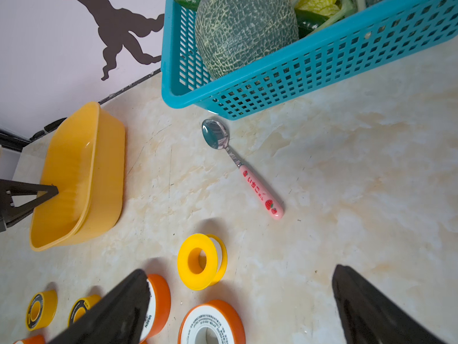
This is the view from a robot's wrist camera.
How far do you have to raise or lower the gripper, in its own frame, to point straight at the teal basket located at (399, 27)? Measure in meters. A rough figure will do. Up: 0.12 meters.
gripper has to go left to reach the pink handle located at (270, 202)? no
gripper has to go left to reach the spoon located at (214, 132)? yes
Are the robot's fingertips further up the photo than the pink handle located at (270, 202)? No.
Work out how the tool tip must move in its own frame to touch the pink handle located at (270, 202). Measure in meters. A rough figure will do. Right: 0.03 meters / down: 0.05 meters / forward: 0.13 meters.
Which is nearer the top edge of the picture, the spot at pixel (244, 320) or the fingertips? The fingertips.
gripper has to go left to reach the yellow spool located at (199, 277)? yes
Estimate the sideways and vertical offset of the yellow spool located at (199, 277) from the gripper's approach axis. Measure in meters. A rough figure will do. Left: 0.05 meters / down: 0.12 meters.
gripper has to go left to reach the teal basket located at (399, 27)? no
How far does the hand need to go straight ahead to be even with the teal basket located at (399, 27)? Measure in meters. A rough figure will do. Roughly 0.14 meters.
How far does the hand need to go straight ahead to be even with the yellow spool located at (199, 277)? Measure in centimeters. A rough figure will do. 9 centimeters.
